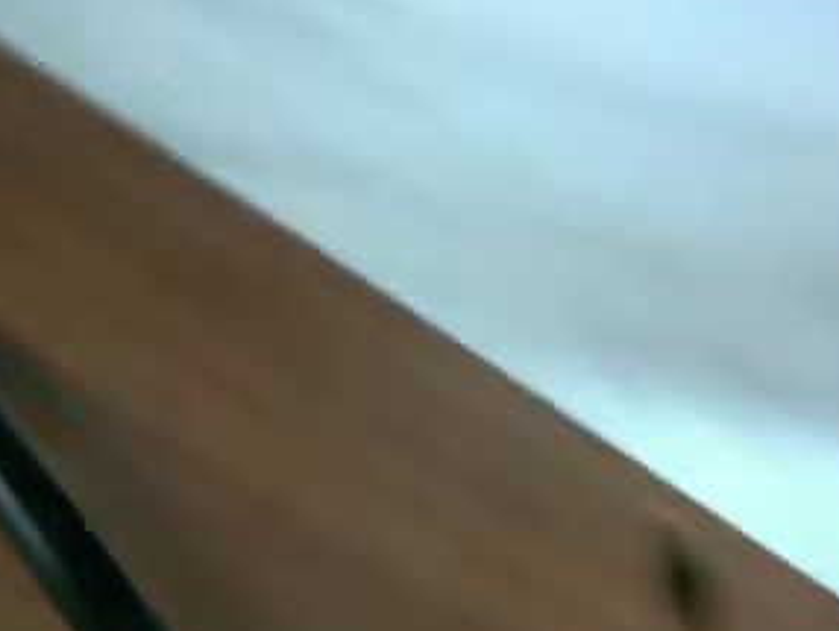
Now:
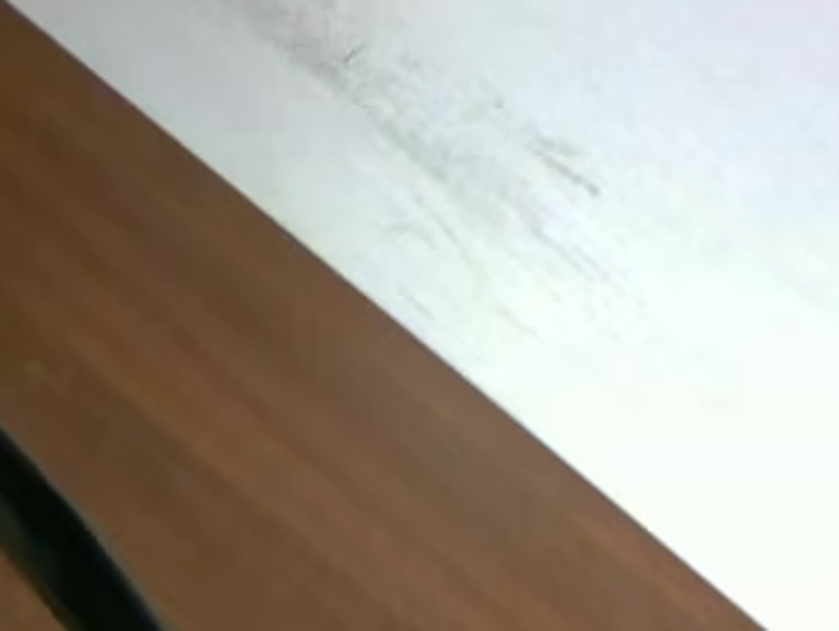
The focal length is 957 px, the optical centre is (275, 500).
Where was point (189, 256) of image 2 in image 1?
out of view
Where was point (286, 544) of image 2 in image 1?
[80, 417]
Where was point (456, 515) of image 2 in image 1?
[257, 366]
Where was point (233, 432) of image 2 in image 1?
[8, 310]
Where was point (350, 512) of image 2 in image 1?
[145, 376]
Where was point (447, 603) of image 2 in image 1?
[258, 455]
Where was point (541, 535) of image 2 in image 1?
[349, 375]
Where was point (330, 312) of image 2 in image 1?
[98, 174]
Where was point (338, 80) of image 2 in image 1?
out of view
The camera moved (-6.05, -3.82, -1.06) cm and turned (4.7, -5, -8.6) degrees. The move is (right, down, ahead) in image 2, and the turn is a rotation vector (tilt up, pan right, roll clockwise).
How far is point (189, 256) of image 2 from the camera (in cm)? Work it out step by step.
Same point in image 1: out of view, so can't triangulate
Depth ≈ 56.1 cm
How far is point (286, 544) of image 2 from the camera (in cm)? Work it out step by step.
Same point in image 1: (80, 417)
Lens distortion: small
Without the rotation = (80, 417) rotated by (-4.7, 5, 8.6) degrees = (175, 475)
Parallax in x = 175 − 286 = -111 px
Pixels from centre = 175 − 275 = -100 px
Depth = (focal length × move right − pixels from centre × move ahead) / parallax = (957 × (-6.05) − (-100) × (-1.06)) / (-111) = (-5789.85 − 106) / (-111) = -5895.85 / (-111) = 53.1 cm
